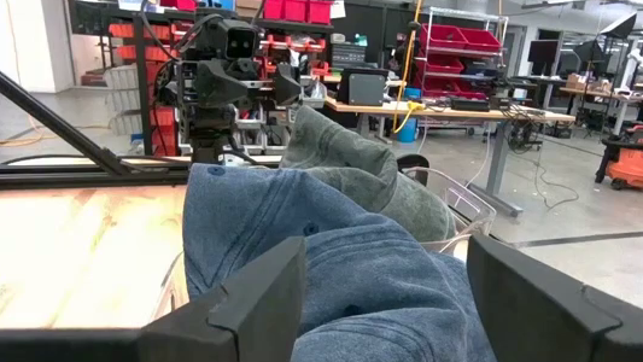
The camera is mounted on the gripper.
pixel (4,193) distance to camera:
25.8 in
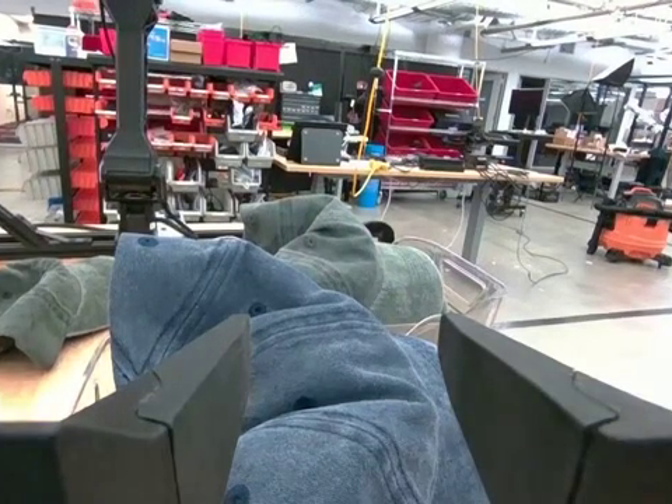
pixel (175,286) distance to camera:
8.2 in
